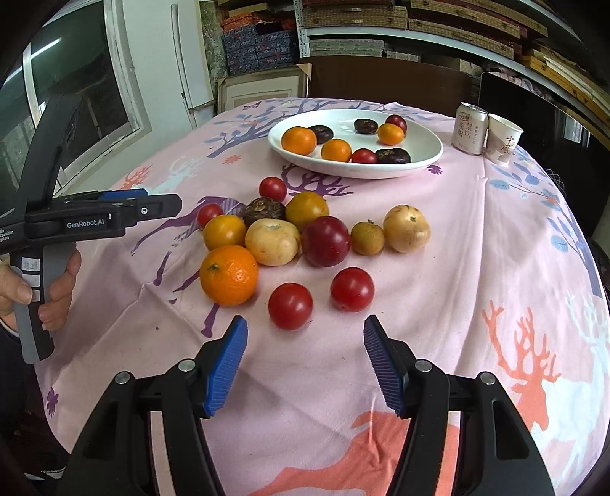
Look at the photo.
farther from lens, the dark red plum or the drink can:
drink can
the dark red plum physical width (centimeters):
3.7
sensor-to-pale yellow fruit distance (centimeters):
17.1
